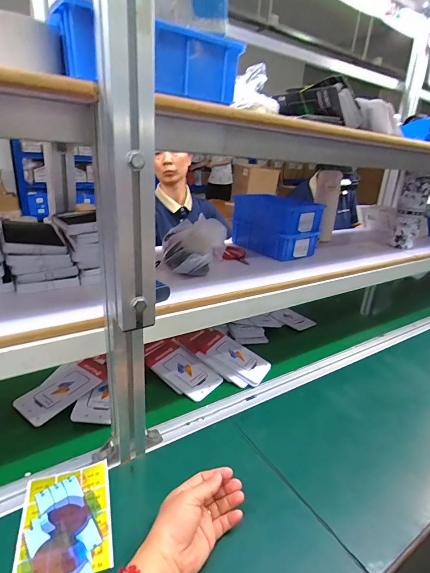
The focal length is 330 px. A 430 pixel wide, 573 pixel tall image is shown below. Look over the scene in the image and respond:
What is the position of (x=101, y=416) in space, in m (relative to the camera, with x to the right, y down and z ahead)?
(-0.192, 0.221, 0.563)

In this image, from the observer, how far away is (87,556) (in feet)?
1.244

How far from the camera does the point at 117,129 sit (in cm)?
29.9

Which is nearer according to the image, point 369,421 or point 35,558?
point 35,558

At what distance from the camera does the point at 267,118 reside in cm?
43.2

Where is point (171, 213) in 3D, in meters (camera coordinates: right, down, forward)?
(-0.168, -0.283, 1.293)

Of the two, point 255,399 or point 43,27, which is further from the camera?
point 255,399

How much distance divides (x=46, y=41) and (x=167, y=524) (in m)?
0.508

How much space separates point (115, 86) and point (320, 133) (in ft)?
1.173

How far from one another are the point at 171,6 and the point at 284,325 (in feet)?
2.483

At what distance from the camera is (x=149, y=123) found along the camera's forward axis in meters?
0.311

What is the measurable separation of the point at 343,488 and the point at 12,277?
58.4cm

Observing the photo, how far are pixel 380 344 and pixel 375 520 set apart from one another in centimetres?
50.4

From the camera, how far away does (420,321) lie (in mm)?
1045

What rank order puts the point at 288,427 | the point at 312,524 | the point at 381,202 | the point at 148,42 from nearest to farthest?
the point at 148,42, the point at 312,524, the point at 288,427, the point at 381,202

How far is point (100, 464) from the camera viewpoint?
48.5 cm

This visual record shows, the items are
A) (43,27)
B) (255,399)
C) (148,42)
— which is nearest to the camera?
(148,42)

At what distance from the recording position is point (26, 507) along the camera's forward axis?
1.382 ft

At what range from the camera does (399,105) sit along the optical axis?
118.9cm

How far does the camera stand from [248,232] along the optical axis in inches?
31.36

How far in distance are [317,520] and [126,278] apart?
1.326 feet

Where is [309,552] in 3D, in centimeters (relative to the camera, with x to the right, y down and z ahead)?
(11.6, 32.5, 40.5)
